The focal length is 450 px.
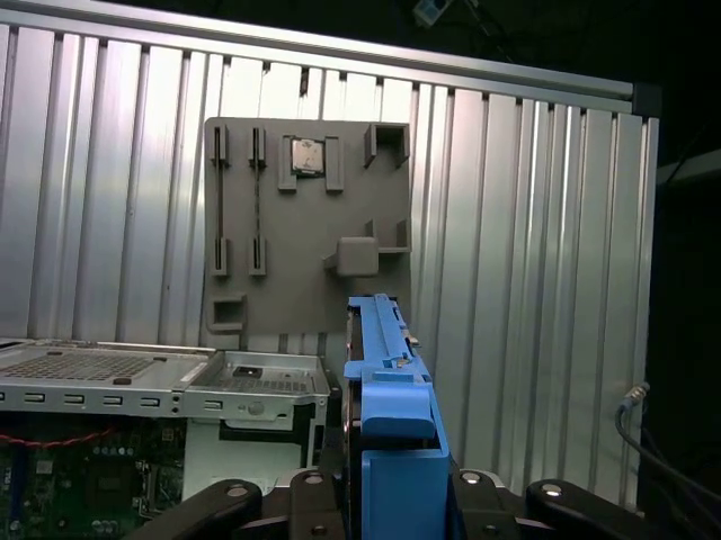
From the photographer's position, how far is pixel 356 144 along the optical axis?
46.0cm

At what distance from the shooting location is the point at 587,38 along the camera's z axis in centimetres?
142.1

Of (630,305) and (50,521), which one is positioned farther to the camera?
(630,305)

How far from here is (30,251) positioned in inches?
16.66

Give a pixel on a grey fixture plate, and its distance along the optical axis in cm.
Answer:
[305,225], 45.2 cm

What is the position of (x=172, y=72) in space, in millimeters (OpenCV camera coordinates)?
(-189, -205, 445)

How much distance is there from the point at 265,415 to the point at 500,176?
0.361m

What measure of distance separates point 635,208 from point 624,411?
0.763 ft

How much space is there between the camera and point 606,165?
510mm

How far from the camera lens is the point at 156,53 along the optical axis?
0.443m

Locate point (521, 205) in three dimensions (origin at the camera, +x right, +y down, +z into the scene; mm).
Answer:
(179, -79, 495)

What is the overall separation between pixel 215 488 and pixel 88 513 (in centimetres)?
41.5

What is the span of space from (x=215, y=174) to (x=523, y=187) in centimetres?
33.0

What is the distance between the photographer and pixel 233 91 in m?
0.454

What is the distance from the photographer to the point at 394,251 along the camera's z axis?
0.426m

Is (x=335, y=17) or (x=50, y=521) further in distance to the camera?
(x=335, y=17)

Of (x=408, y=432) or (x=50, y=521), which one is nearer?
(x=408, y=432)

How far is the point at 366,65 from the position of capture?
0.472m
